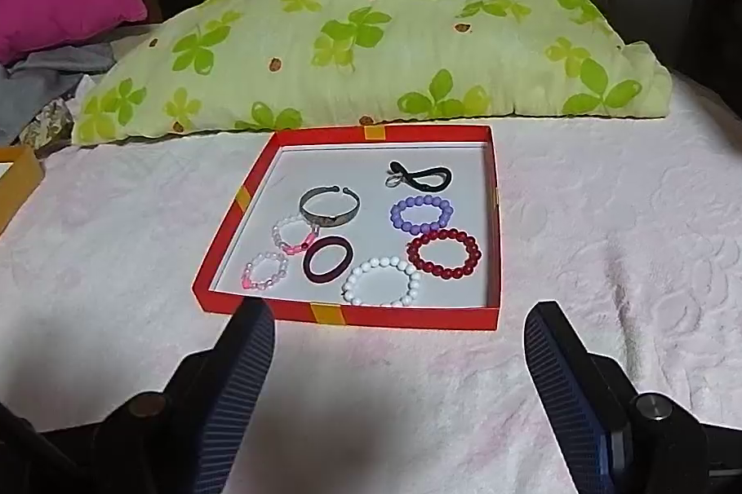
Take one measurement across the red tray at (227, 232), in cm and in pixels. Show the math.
Real size ~ 28.3 cm
Edge pixels: (218, 228), (499, 228)
Size in the image = 499 - 218 = 281 px
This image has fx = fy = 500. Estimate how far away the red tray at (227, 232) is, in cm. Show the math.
Depth = focal length * real size / size in the image = 500 * 28.3 / 281 = 50.4 cm
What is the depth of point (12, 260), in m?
0.501
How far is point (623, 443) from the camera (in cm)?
6.9
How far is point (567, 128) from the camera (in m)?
0.632
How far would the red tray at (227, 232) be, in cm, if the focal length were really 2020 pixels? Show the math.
Depth = focal length * real size / size in the image = 2020 * 28.3 / 281 = 203.4 cm
